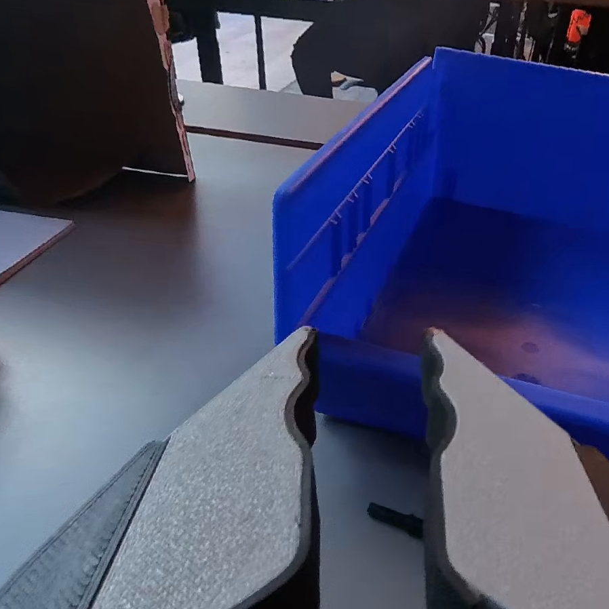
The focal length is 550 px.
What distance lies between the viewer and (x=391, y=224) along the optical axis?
1.093 ft

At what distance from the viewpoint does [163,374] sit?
10.91 inches

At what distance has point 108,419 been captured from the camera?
0.251 metres

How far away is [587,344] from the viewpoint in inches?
11.44

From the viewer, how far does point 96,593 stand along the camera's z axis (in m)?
0.068

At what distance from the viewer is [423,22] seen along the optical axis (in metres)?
1.805

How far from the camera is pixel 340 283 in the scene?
0.254 metres

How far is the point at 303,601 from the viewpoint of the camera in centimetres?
6.8
